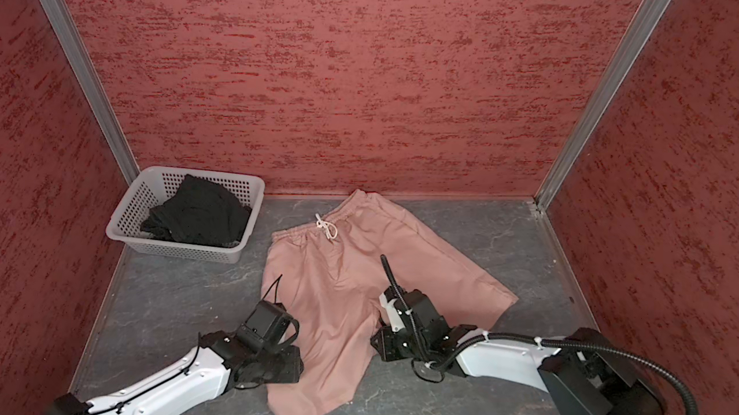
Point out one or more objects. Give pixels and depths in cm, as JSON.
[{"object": "white plastic basket", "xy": [128, 221], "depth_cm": 108.1}, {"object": "black shorts", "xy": [188, 215], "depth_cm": 108.0}]
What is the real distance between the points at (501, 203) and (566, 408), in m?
0.841
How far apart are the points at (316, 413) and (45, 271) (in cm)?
61.4
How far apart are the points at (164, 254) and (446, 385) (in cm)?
74.4
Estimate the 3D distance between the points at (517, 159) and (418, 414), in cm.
74.3
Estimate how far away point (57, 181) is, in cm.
87.9
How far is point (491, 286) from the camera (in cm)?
102.7
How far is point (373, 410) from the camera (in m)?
0.853
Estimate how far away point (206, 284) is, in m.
1.046
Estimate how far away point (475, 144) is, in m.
1.118
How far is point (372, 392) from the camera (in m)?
0.877
